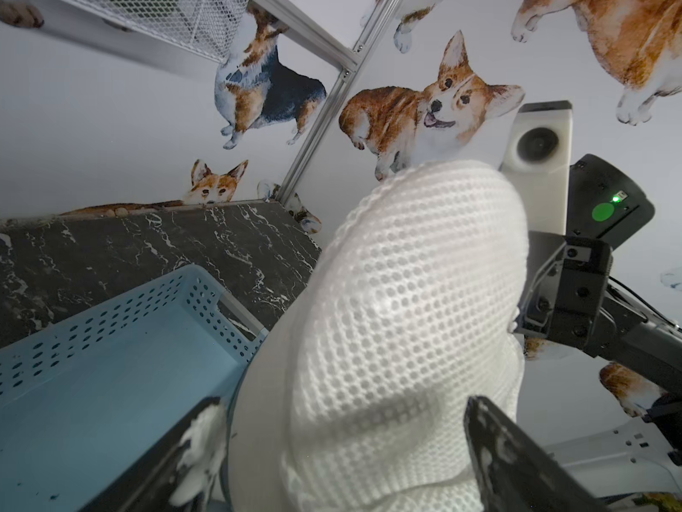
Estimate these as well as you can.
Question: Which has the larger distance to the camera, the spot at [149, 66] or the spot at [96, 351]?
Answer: spot at [149, 66]

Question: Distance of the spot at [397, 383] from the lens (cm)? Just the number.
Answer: 9.6

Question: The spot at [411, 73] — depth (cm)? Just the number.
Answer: 67.0

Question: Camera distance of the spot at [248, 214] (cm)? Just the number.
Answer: 75.2

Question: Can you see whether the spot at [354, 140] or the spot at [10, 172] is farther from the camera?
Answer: spot at [354, 140]

